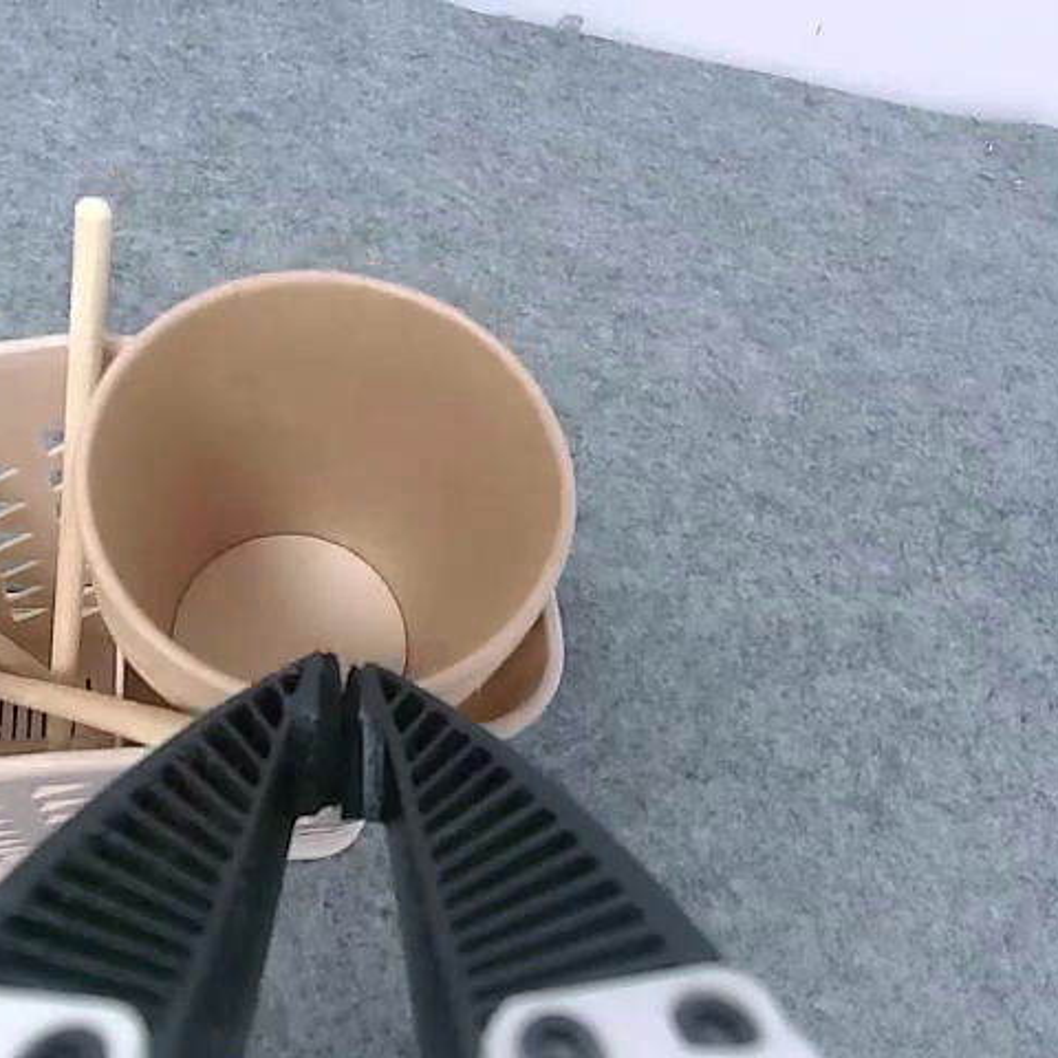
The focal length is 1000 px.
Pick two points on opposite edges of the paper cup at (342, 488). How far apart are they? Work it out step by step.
True size ≈ 7.6 cm
Endpoints: (78, 495), (572, 482)
Size in pixels = √((572 − 78)² + (495 − 482)²) = 494 px
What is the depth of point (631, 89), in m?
0.478
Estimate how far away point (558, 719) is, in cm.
33.9
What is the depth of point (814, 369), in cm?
42.8
